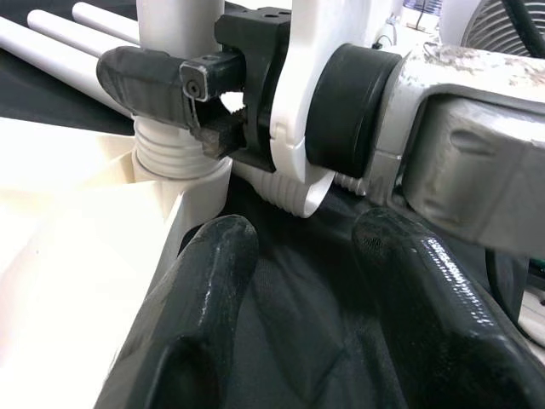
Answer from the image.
* **range the corner socket located at x=202, y=198 to the point at x=312, y=54 (mm):** 107
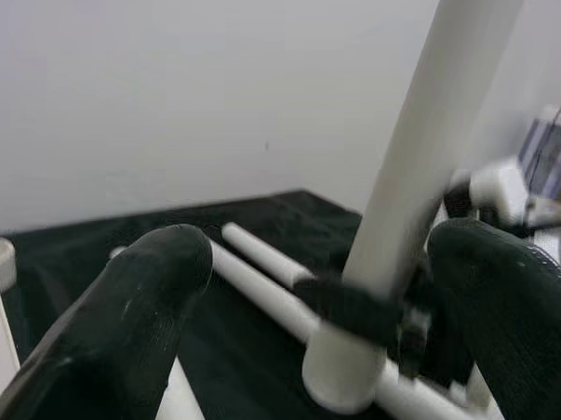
* **range the point at x=139, y=151 to the point at x=503, y=403 (mm):** 542
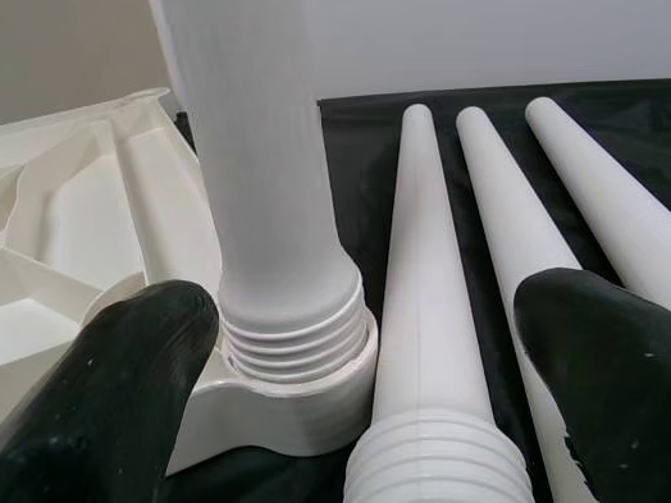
* **range the point at x=534, y=96 to the upright leg located at x=252, y=135 (mm):** 450
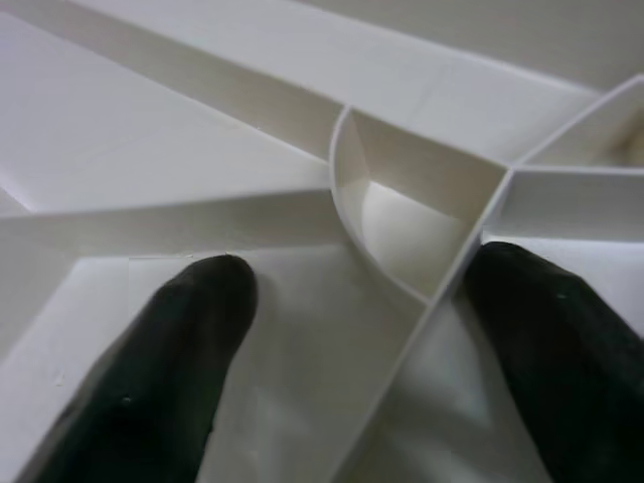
* **range the point at x=445, y=150 to the point at x=495, y=389 (mm):** 58
